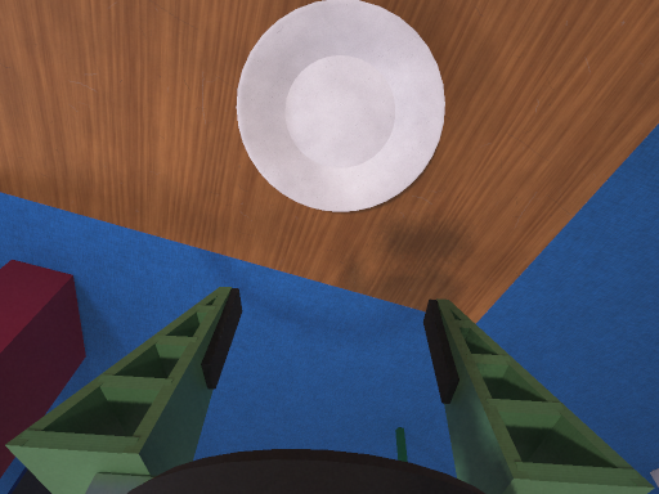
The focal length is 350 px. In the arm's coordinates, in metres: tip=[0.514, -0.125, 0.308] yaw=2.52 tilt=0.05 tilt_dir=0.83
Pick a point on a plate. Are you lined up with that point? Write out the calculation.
Plate: pixel (340, 104)
Where the gripper would land: (344, 111)
Gap right in the picture ≈ -0.003 m
Gap up in the picture ≈ 0.005 m
Picture right, in the arm's axes = (cos(yaw), sin(yaw)) = (cos(2.52), sin(2.52)) = (-0.813, 0.582)
Picture up, in the arm's axes = (-sin(yaw), cos(yaw)) = (-0.582, -0.813)
Move = gap right * picture right + gap up * picture up = -0.003 * (-0.813, 0.582) + 0.005 * (-0.582, -0.813) = (0.000, -0.006) m
Target = tip + move = (0.514, -0.125) + (0.000, -0.006) = (0.514, -0.131) m
Length of the move = sqrt(0.000^2 + (-0.006)^2) = 0.006 m
Lined up (within 0.02 m)? 0.006 < 0.02, so yes
